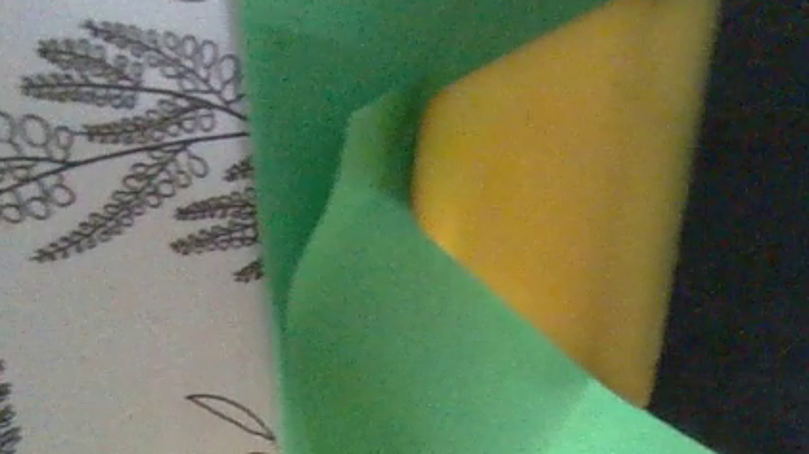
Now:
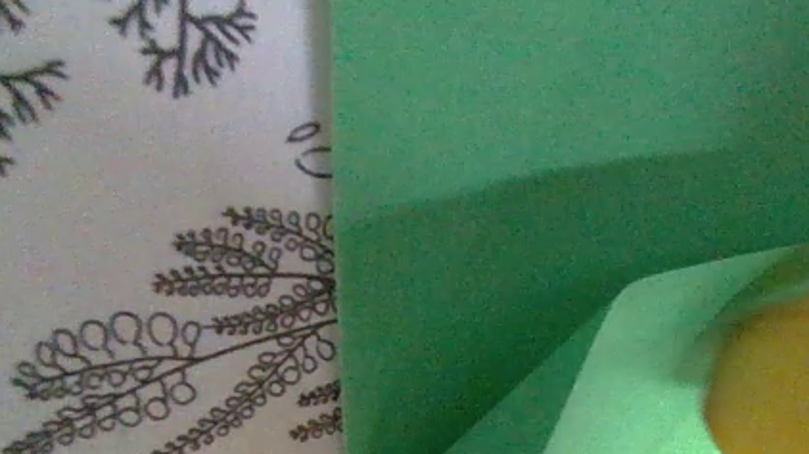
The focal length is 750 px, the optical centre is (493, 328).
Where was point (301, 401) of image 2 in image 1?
[179, 215]
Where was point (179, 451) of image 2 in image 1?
[63, 252]
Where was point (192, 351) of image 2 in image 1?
[66, 155]
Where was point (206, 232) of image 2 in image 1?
[67, 42]
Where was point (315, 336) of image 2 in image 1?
[185, 152]
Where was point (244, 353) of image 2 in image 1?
[117, 162]
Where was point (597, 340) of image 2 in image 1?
hidden
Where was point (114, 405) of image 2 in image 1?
out of view
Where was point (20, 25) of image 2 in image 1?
out of view
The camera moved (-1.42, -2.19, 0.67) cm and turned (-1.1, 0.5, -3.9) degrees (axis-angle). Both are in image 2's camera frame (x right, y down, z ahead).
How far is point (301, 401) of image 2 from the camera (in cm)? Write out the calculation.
Same point in image 1: (179, 215)
Lens distortion: small
Corrected for the turn = (179, 215) rotated by (1.1, -0.5, 3.9) degrees = (179, 178)
Shift in y = 178 − 401 = -223 px
Pixels from centre = 178 − 328 = -150 px
Depth = (focal length × move down − pixels from centre × move ahead) ÷ shift = (750 × (-2.19) − (-150) × 0.67) ÷ (-223) = (-1642.5 − (-100.5)) ÷ (-223) = -1542 ÷ (-223) = 6.9 cm
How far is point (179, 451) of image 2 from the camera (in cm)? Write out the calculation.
Same point in image 1: (63, 252)
Lens distortion: small
Corrected for the turn = (63, 252) rotated by (1.1, -0.5, 3.9) degrees = (60, 207)
Shift in y = 207 − 451 = -244 px
Pixels from centre = 207 − 328 = -121 px
Depth = (focal length × move down − pixels from centre × move ahead) ÷ shift = (750 × (-2.19) − (-121) × 0.67) ÷ (-244) = (-1642.5 − (-81.07)) ÷ (-244) = -1561.43 ÷ (-244) = 6.4 cm
